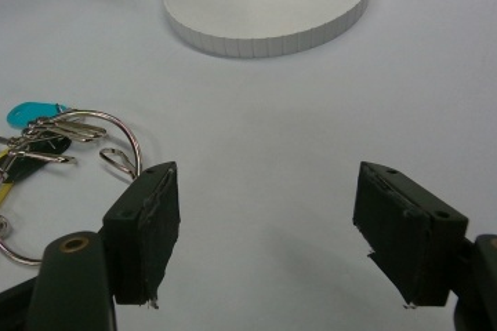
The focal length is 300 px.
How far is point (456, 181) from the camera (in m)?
0.149
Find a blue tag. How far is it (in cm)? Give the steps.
Position in the image: (26, 112)
Edge pixels: (9, 121), (52, 103)
Size in pixels = sqrt((52 - 9)^2 + (121 - 103)^2) = 47 px
Actual size: about 3.2 cm
Depth = focal length * actual size / size in pixels = 300 * 3.2 / 47 = 20.4 cm
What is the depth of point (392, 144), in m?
0.165
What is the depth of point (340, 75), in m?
0.196
